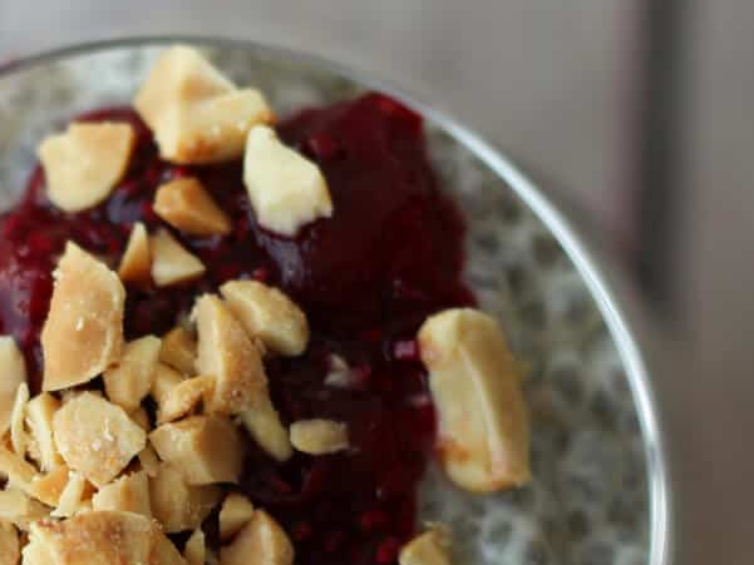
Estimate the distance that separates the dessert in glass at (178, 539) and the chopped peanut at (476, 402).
approx. 2.2 centimeters

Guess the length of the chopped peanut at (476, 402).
approx. 1.3 centimeters

